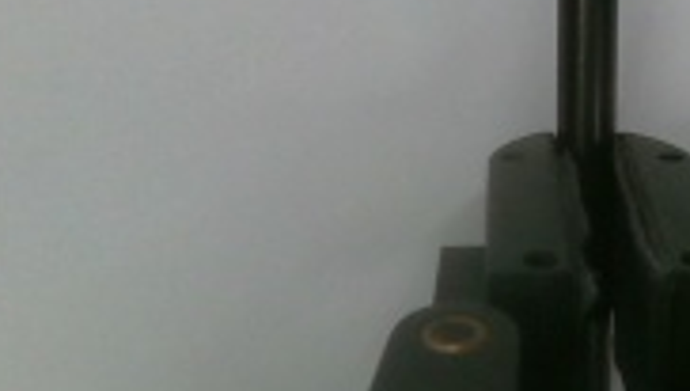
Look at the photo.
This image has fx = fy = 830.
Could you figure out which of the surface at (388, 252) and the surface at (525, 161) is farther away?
surface at (388, 252)
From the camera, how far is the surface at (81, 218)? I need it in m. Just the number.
0.131
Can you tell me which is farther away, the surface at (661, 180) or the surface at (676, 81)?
surface at (676, 81)
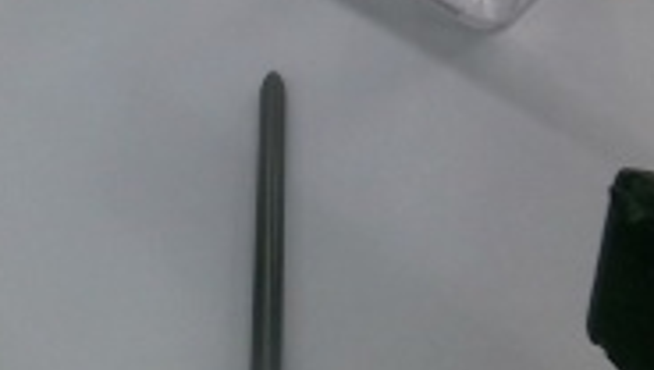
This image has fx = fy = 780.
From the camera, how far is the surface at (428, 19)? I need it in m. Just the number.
0.235
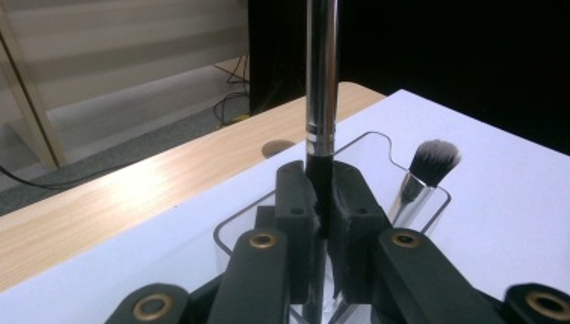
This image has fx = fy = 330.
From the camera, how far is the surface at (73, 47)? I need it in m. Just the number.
1.120
